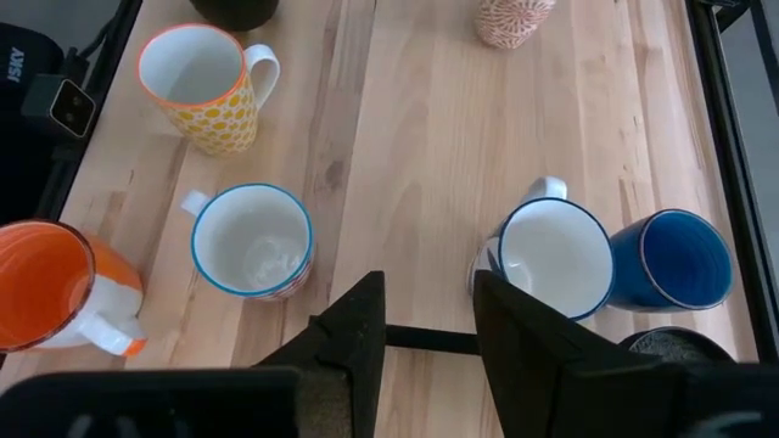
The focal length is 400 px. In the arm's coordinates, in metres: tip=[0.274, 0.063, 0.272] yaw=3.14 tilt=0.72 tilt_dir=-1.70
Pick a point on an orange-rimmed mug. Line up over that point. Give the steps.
Orange-rimmed mug: at (46, 293)
Going straight down, the gripper lands at: (373, 343)
Error right in the picture ≈ -0.266 m
Error up in the picture ≈ 0.034 m
Picture right, in the arm's axes = (cos(yaw), sin(yaw)) = (cos(3.14), sin(3.14)) = (-1.000, 0.002)
Picture up, in the arm's axes = (-sin(yaw), cos(yaw)) = (-0.002, -1.000)
Move = error right × picture right + error up × picture up = -0.266 × (-1.000, 0.002) + 0.034 × (-0.002, -1.000) = (0.266, -0.035) m
Goal = tip + move = (0.274, 0.063) + (0.266, -0.035) = (0.540, 0.028) m
Length of the move = √(0.266² + (-0.035)²) = 0.268 m
Lined up to begin with (within 0.02 m)? 0.268 ≥ 0.02, so no
